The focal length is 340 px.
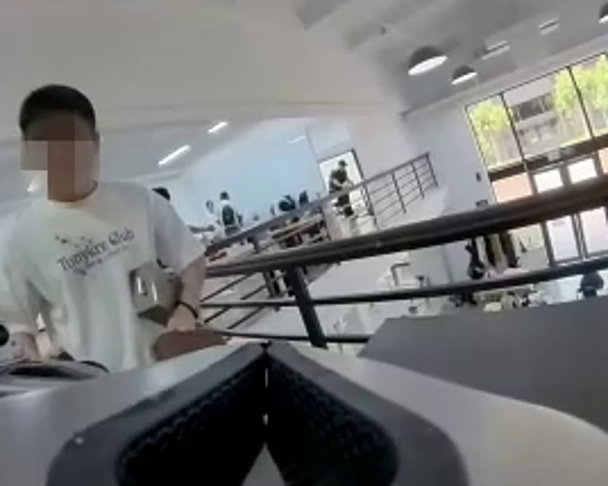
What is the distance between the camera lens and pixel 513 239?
7.152 m

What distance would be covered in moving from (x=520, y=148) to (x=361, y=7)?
4.675 meters

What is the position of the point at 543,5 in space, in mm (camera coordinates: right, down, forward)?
(4598, -4137, 4789)

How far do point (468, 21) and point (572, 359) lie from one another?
23.170 ft

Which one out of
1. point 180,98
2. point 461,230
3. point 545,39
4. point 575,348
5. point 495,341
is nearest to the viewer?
point 575,348

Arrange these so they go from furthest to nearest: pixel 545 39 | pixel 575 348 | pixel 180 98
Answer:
pixel 545 39 > pixel 180 98 > pixel 575 348

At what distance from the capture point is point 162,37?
2.719 metres

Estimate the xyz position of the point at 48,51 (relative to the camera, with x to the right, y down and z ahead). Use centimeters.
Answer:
(-191.2, -137.5, 190.1)

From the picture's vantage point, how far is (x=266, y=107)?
12.375 ft

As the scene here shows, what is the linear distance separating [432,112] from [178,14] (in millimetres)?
5711

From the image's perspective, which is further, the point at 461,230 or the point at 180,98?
the point at 180,98

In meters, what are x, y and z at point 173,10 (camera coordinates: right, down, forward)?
(-1.308, -2.328, 2.815)

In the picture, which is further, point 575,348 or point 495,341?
point 495,341

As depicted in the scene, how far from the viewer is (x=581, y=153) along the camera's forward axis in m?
6.205

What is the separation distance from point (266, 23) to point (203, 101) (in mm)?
1806

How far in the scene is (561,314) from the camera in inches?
30.16

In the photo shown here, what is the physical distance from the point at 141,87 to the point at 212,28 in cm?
129.5

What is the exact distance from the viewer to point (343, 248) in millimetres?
1249

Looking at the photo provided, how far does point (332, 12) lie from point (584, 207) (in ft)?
15.565

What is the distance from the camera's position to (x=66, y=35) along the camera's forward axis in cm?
200.7

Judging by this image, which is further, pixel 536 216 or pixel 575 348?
pixel 536 216

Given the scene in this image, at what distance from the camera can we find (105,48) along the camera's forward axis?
2.272 meters

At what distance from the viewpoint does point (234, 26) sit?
3484mm
